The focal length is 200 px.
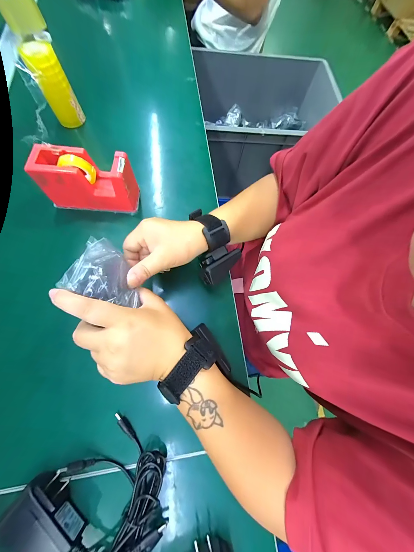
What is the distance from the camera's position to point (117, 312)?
17.8 cm

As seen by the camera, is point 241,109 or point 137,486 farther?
point 241,109

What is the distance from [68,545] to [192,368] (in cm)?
19.9

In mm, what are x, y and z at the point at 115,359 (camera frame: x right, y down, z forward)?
(-80, 73, 175)

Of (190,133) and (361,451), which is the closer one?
(361,451)

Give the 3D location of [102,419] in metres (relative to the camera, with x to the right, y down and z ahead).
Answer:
(-0.145, 0.200, 0.277)

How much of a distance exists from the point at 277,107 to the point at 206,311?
99.4 cm

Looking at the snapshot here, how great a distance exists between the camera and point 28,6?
46.4 centimetres

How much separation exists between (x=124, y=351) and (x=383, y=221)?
0.231 metres

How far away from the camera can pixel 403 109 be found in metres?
0.135

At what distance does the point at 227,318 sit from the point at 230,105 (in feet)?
3.170

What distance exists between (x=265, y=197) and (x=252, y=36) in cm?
90.8

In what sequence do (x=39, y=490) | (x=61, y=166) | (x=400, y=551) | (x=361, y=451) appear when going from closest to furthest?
(x=400, y=551) < (x=361, y=451) < (x=39, y=490) < (x=61, y=166)

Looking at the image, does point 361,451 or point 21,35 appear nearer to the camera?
point 361,451

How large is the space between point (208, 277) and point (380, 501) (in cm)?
23.5

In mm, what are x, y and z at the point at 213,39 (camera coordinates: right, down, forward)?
(27, -947, 798)

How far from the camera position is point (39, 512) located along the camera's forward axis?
0.615 feet

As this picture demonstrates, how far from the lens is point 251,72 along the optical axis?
0.743 meters

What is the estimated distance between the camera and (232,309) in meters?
0.331

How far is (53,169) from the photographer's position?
0.265 metres

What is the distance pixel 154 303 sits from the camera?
21.9 cm

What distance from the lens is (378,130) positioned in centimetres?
14.9

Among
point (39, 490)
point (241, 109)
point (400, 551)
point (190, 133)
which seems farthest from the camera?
point (241, 109)
